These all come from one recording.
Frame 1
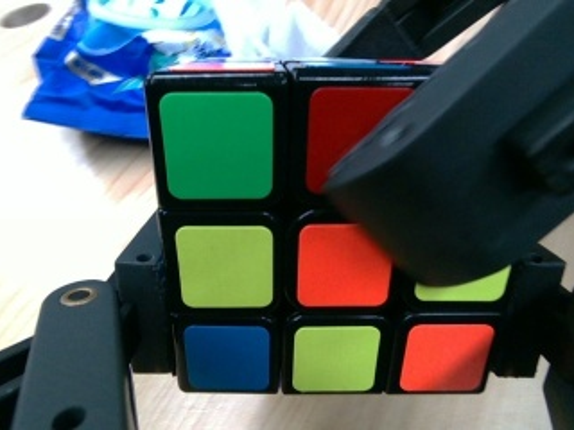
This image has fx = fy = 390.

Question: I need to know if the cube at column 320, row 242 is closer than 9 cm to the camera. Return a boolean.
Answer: True

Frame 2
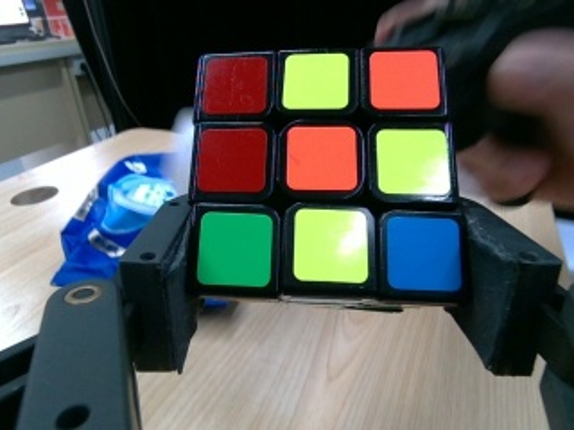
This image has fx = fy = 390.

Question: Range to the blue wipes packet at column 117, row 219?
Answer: Approximately 28.5 cm.

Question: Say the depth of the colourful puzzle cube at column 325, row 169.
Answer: Approximately 8.8 cm.

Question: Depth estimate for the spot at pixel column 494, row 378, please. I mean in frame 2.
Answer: Approximately 20.7 cm.

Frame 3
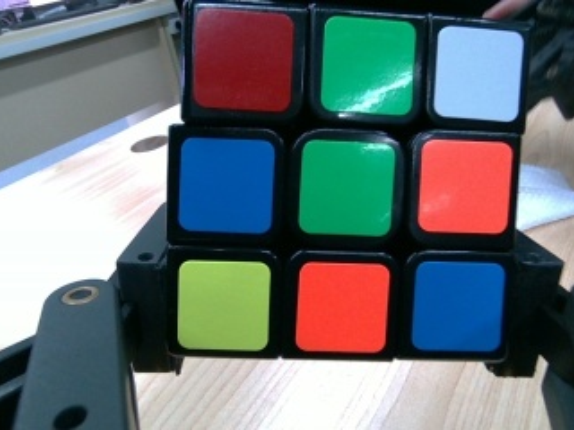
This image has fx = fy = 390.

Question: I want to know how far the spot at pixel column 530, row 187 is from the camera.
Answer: Approximately 28.7 cm.

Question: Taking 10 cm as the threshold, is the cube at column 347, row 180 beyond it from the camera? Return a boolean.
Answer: False

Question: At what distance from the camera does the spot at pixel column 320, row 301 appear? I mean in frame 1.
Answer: Approximately 7.2 cm.

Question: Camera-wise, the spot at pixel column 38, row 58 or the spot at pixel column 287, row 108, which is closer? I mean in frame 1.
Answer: The spot at pixel column 287, row 108.

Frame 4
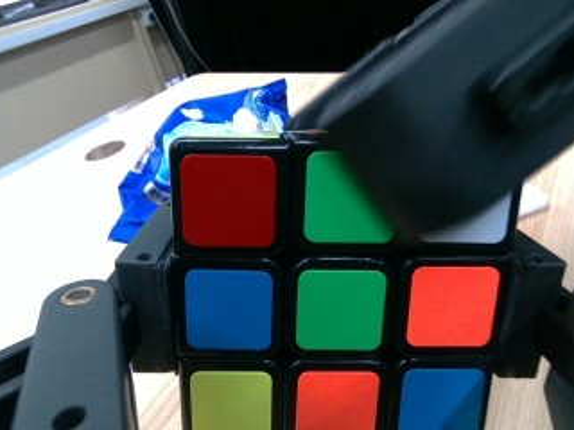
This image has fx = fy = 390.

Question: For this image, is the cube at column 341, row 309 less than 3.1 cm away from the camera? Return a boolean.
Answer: False

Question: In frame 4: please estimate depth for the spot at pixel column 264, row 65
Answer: Approximately 138.3 cm.

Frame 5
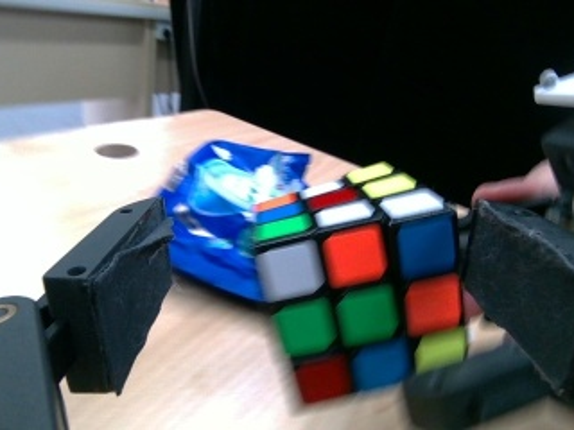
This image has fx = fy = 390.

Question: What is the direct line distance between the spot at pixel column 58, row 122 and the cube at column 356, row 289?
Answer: Approximately 176.0 cm.

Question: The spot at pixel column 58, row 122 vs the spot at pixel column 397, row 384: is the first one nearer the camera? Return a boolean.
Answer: False

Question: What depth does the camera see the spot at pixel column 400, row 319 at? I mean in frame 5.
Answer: Approximately 12.7 cm.

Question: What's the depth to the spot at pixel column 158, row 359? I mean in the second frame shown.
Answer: Approximately 7.7 cm.

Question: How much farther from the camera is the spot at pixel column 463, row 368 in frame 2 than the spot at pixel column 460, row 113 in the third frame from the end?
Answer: 14.5 cm.

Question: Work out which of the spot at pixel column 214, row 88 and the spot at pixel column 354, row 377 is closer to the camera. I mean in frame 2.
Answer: The spot at pixel column 214, row 88.

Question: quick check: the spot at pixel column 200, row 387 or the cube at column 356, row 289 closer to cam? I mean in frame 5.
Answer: The cube at column 356, row 289.

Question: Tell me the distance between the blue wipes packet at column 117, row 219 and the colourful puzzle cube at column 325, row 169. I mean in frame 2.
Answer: Approximately 23.8 cm.

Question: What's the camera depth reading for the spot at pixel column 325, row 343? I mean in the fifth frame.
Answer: Approximately 12.9 cm.

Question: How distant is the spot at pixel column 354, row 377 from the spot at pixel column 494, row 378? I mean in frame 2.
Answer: Approximately 7.3 cm.

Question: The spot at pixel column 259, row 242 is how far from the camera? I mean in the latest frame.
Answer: Approximately 12.2 cm.

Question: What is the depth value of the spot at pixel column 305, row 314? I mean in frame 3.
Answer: Approximately 7.3 cm.

